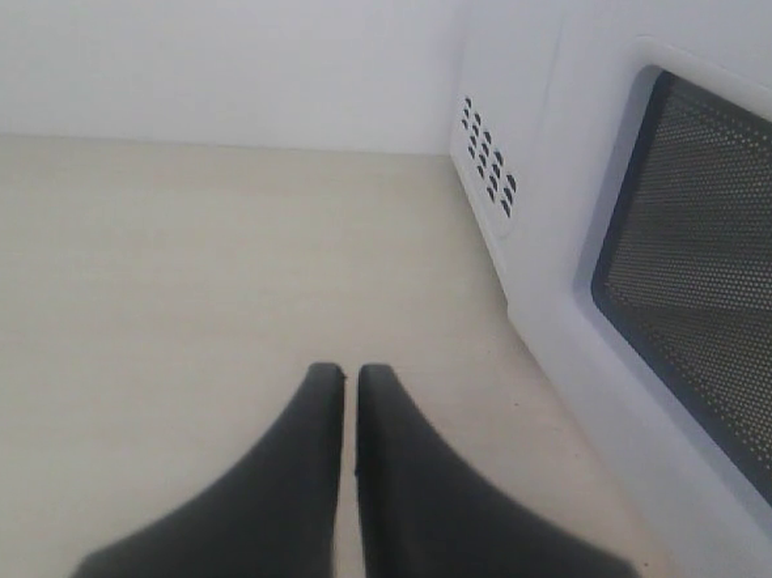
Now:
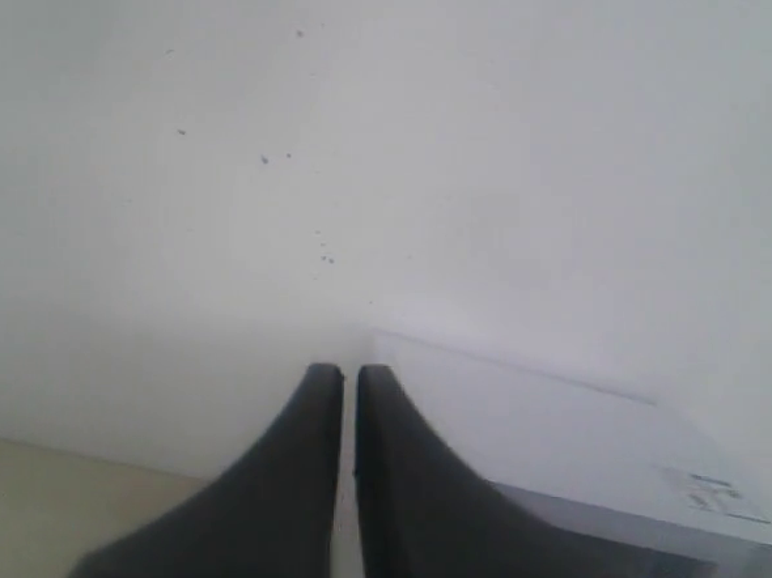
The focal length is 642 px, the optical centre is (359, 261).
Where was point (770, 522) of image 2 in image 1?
out of view
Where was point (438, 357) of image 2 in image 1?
out of view
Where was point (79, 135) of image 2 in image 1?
out of view
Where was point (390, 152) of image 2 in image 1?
out of view
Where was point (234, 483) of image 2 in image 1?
on the gripper
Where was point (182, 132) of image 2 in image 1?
out of view
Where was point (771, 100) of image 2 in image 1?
out of view
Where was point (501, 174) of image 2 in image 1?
out of view
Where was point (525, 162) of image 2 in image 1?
out of view
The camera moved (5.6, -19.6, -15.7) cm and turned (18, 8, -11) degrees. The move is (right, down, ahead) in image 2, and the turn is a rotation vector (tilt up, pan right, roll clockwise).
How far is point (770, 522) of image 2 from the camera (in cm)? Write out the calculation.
Same point in image 1: out of view, so can't triangulate
Depth ≈ 58.6 cm
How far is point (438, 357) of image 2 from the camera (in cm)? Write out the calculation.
Same point in image 1: out of view, so can't triangulate
Depth ≈ 73.1 cm
